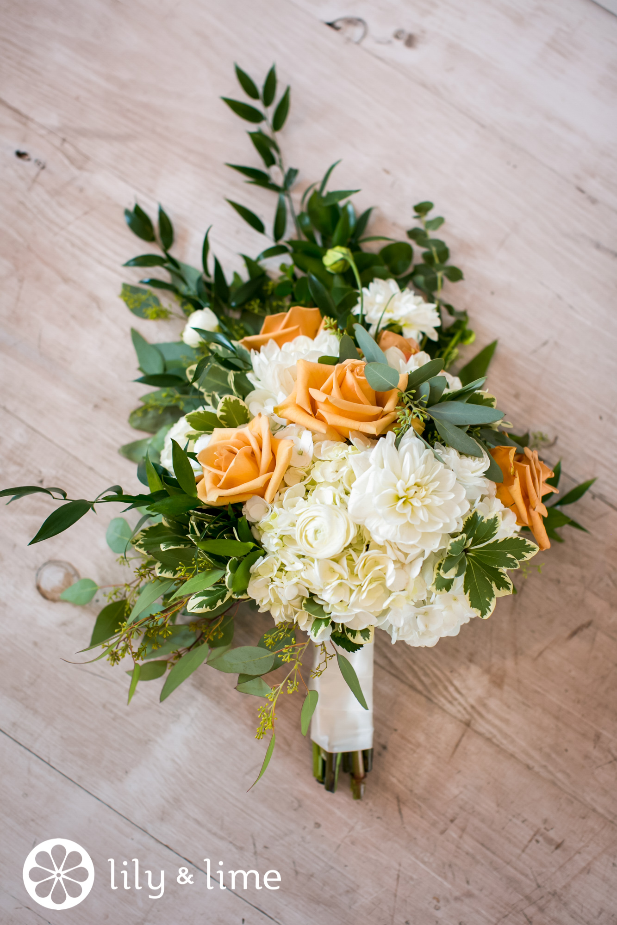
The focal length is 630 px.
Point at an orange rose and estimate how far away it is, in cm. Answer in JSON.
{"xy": [340, 400], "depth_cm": 44.9}
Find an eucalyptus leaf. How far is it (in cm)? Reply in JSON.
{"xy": [465, 413], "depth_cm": 46.1}
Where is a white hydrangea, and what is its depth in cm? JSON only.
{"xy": [368, 535], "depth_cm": 45.7}
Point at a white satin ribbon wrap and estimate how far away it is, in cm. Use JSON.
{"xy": [343, 704], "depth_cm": 61.1}
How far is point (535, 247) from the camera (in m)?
0.683
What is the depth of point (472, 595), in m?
0.463
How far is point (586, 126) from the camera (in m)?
0.683
